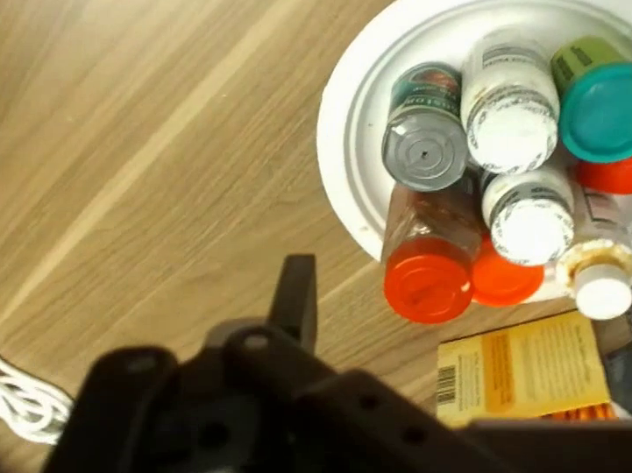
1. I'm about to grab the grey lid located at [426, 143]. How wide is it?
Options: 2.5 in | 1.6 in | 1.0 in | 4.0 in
1.6 in
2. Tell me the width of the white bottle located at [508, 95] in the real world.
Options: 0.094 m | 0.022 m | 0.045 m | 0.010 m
0.045 m
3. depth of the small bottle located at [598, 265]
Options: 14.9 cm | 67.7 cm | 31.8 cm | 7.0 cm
31.8 cm
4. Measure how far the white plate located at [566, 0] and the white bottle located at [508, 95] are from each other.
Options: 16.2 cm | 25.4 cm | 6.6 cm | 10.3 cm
6.6 cm
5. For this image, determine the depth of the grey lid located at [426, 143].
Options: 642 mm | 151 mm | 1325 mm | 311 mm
311 mm
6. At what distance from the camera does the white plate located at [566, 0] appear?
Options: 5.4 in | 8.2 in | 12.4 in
12.4 in
